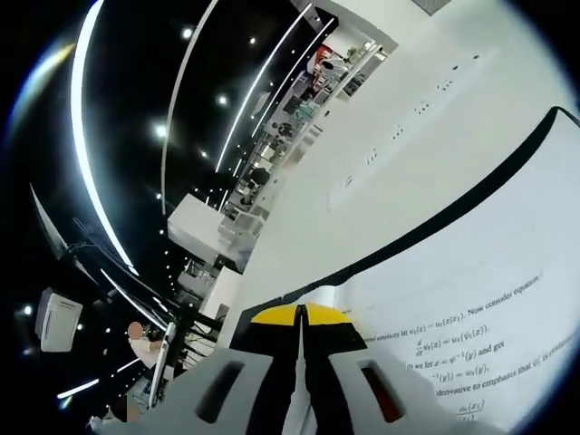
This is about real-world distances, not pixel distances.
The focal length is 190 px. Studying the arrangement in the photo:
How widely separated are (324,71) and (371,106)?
4215mm

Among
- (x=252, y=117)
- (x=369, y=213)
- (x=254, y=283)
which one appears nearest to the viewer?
(x=369, y=213)

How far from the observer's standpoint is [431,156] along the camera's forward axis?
4.17 inches

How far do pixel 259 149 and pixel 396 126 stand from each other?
5.118m

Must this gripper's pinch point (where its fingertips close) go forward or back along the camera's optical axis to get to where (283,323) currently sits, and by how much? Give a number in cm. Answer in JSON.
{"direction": "back", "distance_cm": 4.5}

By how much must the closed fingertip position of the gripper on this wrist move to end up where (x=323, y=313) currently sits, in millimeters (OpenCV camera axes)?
(10, -13, -31)

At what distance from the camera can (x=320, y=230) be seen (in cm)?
22.2

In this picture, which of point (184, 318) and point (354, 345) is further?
point (184, 318)

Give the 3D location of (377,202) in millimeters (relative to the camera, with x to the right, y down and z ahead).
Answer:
(65, -16, 147)

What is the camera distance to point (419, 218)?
9.6cm

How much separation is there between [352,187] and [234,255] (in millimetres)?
4092

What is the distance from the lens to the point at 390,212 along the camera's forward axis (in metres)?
0.126

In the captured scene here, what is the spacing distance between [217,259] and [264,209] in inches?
77.72

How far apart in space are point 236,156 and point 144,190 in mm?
2635

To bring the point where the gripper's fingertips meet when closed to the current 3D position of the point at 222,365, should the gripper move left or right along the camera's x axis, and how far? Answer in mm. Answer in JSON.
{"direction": "left", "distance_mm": 29}

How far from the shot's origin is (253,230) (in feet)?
10.781

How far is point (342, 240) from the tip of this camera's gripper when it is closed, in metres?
0.070

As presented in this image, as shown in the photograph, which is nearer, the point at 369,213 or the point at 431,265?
the point at 431,265

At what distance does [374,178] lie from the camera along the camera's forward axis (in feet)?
0.554

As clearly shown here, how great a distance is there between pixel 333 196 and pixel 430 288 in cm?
19.0

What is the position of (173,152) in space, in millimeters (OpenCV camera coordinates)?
(-2506, -1400, 3116)

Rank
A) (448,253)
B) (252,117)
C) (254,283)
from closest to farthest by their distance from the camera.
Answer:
(448,253) < (254,283) < (252,117)

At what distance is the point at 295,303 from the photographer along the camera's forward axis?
0.550 ft

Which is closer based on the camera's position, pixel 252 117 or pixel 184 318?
pixel 184 318

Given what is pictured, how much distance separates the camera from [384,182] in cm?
15.0

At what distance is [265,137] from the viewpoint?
478.7 cm

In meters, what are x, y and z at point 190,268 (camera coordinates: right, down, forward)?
(-2.816, 1.244, 4.409)
